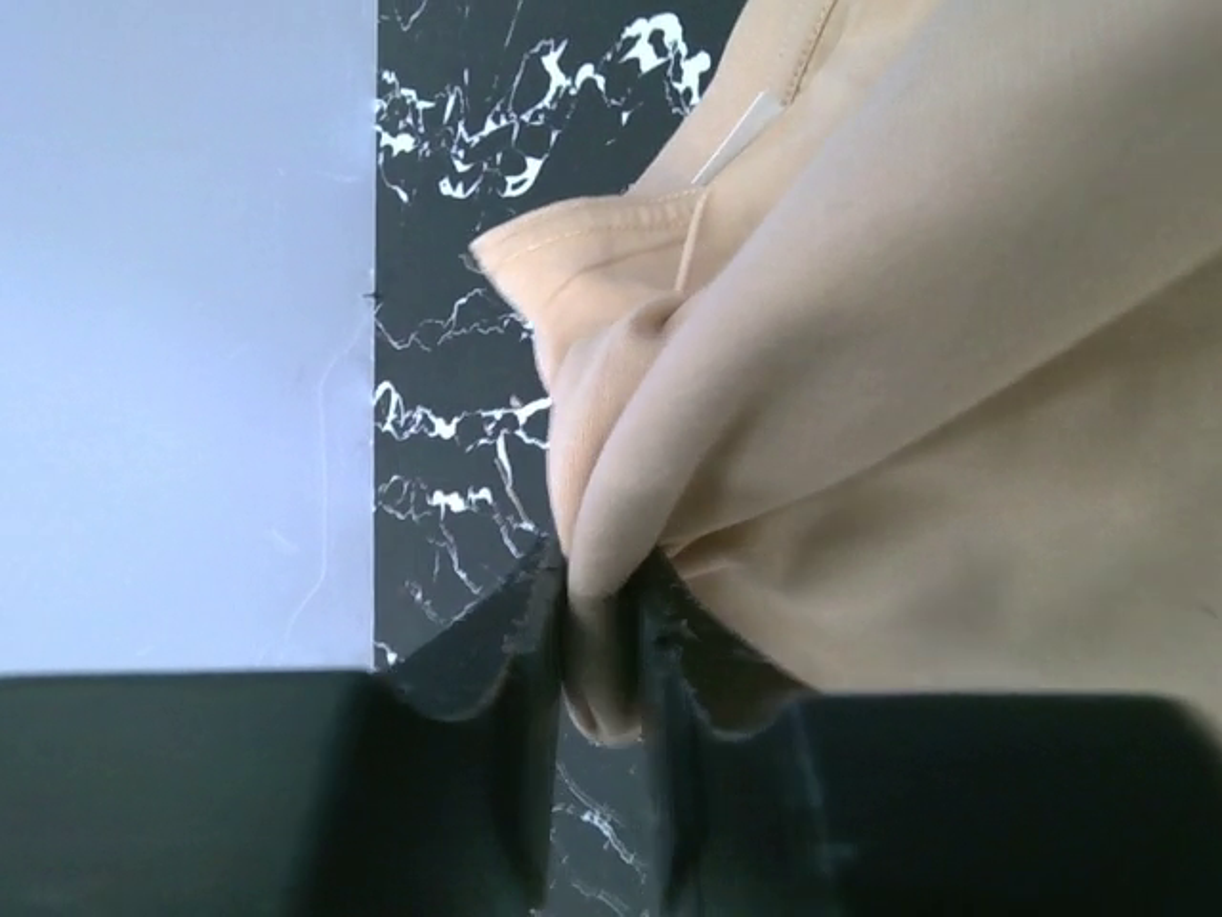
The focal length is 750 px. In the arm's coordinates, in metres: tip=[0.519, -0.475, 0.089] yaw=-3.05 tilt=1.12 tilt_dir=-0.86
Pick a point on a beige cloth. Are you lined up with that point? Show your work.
Beige cloth: at (888, 371)
Spot straight below the gripper: (805, 535)
Offset right in the image ≈ 0.047 m
Offset up in the image ≈ 0.037 m
Image right, in the arm's axes = (cos(yaw), sin(yaw)) = (cos(-3.05), sin(-3.05)) = (-0.996, -0.091)
Image up, in the arm's axes = (-sin(yaw), cos(yaw)) = (0.091, -0.996)
Move = offset right · image right + offset up · image up = 0.047 · (-0.996, -0.091) + 0.037 · (0.091, -0.996) = (-0.043, -0.041) m
Goal = tip + move = (0.519, -0.475) + (-0.043, -0.041) = (0.476, -0.516) m
Length of the move = √((-0.043)² + (-0.041)²) = 0.059 m
Lined up (within 0.02 m)? 0.059 ≥ 0.02, so no
